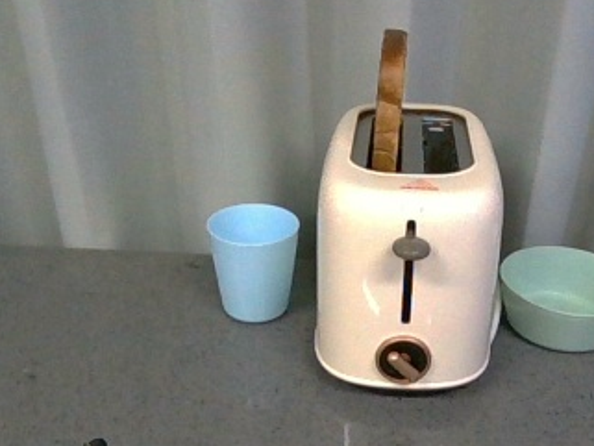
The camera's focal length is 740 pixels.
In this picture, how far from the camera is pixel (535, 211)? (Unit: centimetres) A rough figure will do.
Around 69 centimetres.
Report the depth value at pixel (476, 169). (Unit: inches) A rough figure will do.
Approximately 21 inches.
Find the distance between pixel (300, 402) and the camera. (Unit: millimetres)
Around 543 millimetres.
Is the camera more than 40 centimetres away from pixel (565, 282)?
yes
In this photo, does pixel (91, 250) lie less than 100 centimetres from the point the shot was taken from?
yes
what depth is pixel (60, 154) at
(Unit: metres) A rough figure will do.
Looks like 0.72 metres.
